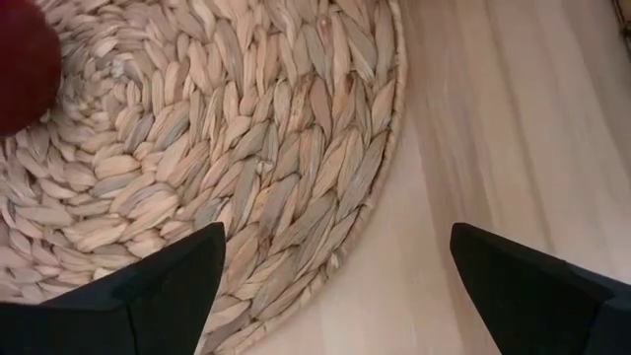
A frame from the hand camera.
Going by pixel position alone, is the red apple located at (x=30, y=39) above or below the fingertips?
In the frame, the red apple located at (x=30, y=39) is above the fingertips.
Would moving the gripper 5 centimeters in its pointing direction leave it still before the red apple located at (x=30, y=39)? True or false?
True
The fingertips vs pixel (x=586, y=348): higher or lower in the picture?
The fingertips are higher in the picture.
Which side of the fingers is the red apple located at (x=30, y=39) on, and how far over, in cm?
The arm's lateral step to align the jaws with the red apple located at (x=30, y=39) is 18 centimeters to the left.
